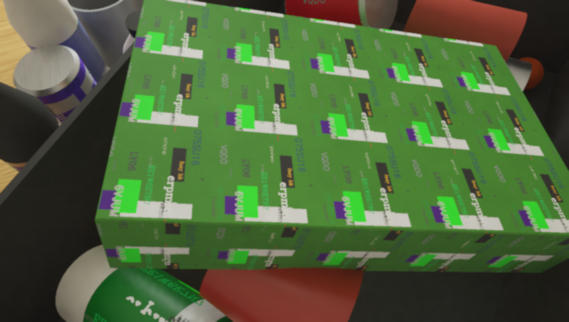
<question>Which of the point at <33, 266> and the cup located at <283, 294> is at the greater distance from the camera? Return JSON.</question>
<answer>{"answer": "point at <33, 266>"}</answer>
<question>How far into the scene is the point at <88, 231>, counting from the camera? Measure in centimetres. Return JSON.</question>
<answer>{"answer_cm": 39.8}</answer>
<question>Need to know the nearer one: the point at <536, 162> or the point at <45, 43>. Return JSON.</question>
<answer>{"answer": "point at <536, 162>"}</answer>
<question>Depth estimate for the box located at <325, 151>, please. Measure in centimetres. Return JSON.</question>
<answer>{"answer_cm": 24.3}</answer>
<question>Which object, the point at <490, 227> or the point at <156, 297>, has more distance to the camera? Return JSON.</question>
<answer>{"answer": "point at <156, 297>"}</answer>
